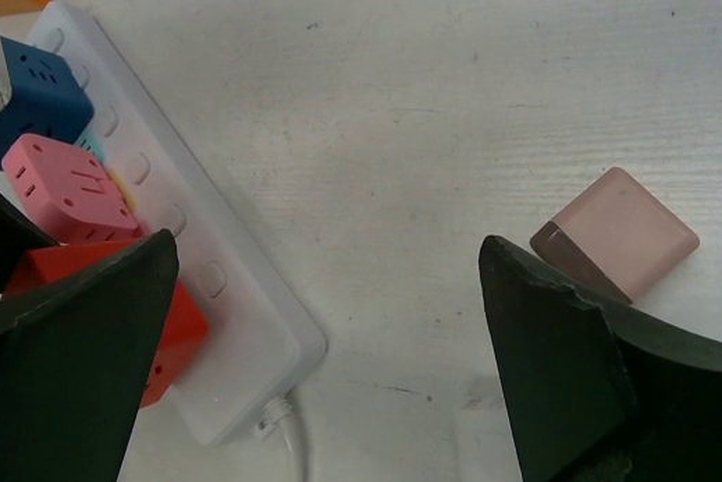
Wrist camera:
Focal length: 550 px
Input: If the left side of the image is trimmed away right up to the gripper, is the pink adapter removed?
Output: Yes
Input: If the pink adapter were pushed to the left in the image, would it end up nearer the photo's centre?
Output: No
